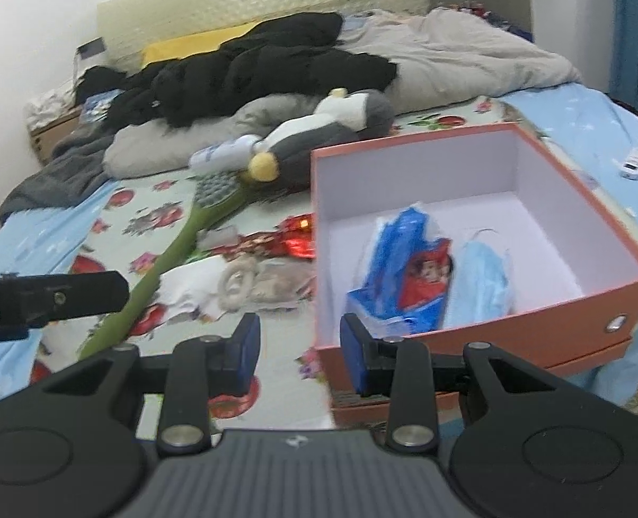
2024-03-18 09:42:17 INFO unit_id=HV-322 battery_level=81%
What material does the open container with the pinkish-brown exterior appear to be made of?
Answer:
Cardboard
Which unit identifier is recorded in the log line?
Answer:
The recorded unit identifier is HV-322.
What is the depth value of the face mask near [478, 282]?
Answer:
It's 0.409 meters away.
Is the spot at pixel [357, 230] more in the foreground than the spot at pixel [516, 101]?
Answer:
Yep.
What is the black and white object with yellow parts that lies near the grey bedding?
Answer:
A plush toy
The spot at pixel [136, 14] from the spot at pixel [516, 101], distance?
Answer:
Roughly 1.892 meters in a straight line.
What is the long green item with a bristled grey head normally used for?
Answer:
Brushing or scrubbing
